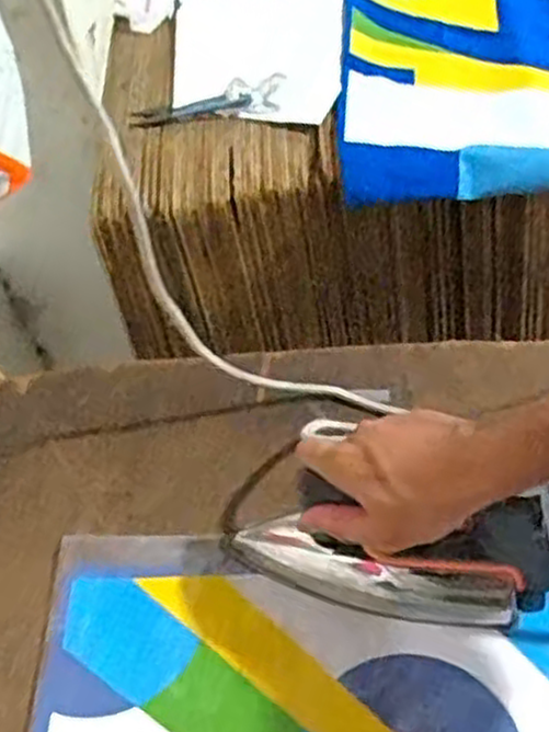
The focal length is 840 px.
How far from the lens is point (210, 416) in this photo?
677mm

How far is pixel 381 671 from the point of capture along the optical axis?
0.54m

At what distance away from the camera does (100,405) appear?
692 millimetres

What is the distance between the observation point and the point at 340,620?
0.56 m

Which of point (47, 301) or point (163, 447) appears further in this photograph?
point (47, 301)

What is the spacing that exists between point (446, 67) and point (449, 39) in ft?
0.16

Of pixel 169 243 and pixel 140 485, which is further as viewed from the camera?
pixel 169 243

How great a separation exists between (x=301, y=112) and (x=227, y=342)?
0.801ft

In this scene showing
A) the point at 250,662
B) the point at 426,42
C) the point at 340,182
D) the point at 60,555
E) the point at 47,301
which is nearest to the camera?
the point at 250,662

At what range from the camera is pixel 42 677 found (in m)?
0.57

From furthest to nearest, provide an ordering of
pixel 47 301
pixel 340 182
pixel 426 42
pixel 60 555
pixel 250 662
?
pixel 47 301, pixel 426 42, pixel 340 182, pixel 60 555, pixel 250 662

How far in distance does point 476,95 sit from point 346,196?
0.17 metres

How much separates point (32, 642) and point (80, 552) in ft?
0.23

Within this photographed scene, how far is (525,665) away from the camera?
20.87 inches

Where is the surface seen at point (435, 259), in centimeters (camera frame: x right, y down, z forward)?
(16.2, -10.5, 85.7)

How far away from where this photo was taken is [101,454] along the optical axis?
66.8 cm

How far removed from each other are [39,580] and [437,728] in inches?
11.94

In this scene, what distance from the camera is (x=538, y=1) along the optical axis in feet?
3.09

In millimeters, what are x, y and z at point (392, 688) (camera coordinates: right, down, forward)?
(77, 211, 531)

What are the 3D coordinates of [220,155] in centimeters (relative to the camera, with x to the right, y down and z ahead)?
(-5.0, -19.5, 81.1)

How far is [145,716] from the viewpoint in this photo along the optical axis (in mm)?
538

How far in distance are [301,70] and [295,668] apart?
23.07 inches

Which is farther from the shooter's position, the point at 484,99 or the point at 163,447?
the point at 484,99
